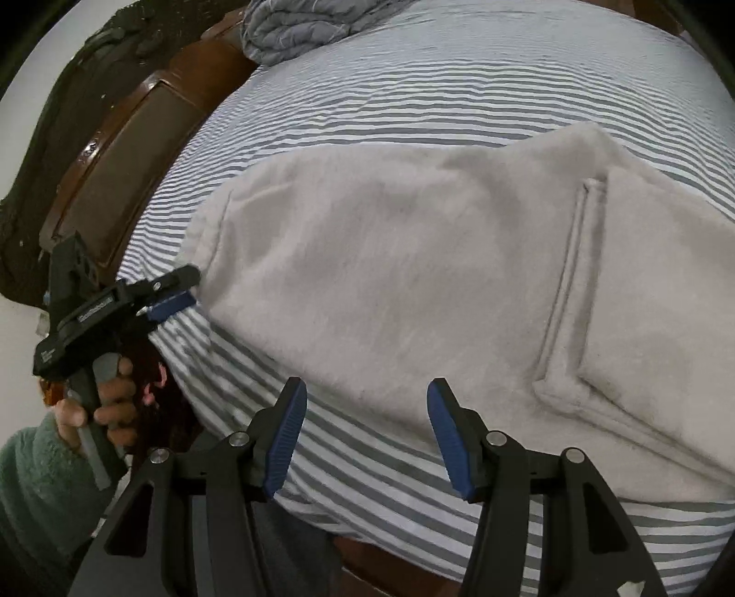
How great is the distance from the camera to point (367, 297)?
0.626 ft

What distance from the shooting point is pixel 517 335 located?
0.490ft

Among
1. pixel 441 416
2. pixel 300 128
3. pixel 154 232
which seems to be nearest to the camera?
pixel 441 416

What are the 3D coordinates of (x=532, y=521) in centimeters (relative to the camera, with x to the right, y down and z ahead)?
(9.6, 12.2, 10.8)

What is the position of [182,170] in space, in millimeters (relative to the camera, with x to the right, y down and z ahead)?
(-539, -414, 629)

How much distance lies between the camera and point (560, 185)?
163mm

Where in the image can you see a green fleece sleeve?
(36, 482)

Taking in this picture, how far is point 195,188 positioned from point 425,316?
572 mm

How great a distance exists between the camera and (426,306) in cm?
17.7

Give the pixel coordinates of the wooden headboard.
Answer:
(123, 152)

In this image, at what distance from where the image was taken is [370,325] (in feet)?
0.609

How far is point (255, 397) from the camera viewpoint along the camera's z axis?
23.1cm

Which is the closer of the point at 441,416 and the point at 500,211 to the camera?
the point at 441,416

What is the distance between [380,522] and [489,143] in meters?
0.306

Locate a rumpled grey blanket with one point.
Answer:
(299,28)

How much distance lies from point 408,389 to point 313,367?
0.067 m

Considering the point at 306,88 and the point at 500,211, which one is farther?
the point at 306,88

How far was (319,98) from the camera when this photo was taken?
0.382m

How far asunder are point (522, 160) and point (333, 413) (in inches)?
9.39

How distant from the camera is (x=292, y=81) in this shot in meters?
0.513
